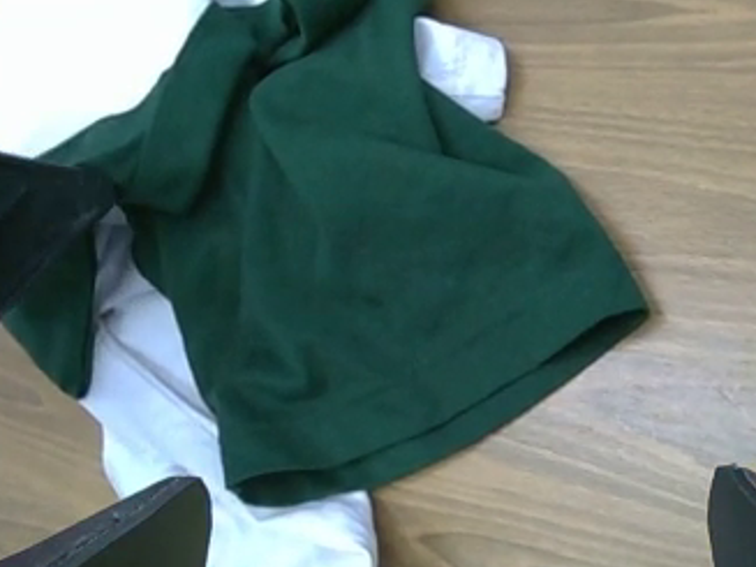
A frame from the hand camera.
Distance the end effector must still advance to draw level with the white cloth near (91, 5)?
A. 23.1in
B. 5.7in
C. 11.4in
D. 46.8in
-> C. 11.4in
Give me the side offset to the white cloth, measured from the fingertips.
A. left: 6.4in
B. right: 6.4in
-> A. left: 6.4in
